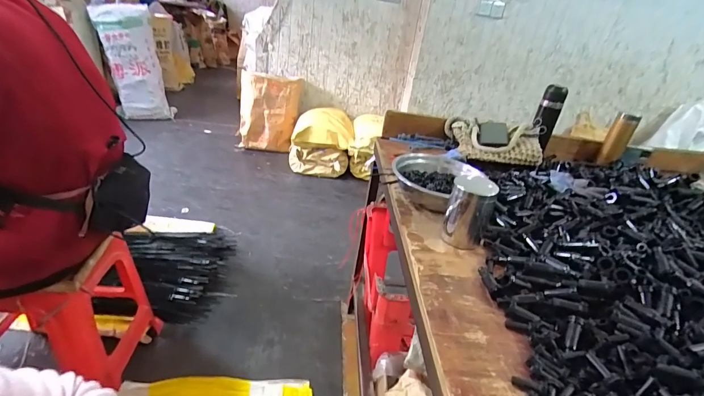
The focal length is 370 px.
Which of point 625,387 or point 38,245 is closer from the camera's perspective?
point 625,387

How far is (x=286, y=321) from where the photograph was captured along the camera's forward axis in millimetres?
1405

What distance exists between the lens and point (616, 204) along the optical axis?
0.79m

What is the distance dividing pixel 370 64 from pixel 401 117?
5.275 ft

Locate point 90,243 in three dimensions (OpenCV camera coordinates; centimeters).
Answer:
(-54.3, 9.5, 76.2)

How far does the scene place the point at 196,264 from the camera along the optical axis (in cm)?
138.9

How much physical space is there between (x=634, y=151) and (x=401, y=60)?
1.68m

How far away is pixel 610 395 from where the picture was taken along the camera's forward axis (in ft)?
1.34

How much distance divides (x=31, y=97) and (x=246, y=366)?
3.263 ft

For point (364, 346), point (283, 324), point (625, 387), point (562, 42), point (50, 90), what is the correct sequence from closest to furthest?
point (625, 387) < point (50, 90) < point (364, 346) < point (283, 324) < point (562, 42)

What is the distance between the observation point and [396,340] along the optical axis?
1.11m

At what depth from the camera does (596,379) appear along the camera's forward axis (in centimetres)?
43.3

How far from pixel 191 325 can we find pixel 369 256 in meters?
0.70

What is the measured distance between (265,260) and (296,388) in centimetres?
63.4

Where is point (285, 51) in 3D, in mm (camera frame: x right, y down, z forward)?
(-456, -1000, 2510)

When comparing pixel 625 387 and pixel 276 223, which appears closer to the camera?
pixel 625 387

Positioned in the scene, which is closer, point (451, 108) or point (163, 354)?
point (163, 354)

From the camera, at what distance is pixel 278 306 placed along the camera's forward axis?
1.45 metres

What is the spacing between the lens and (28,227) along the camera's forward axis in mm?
696

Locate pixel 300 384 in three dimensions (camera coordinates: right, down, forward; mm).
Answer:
(-163, 586, 1149)

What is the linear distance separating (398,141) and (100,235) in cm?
79.9

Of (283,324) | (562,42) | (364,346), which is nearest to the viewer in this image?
(364,346)

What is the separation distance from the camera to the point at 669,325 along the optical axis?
1.574 ft
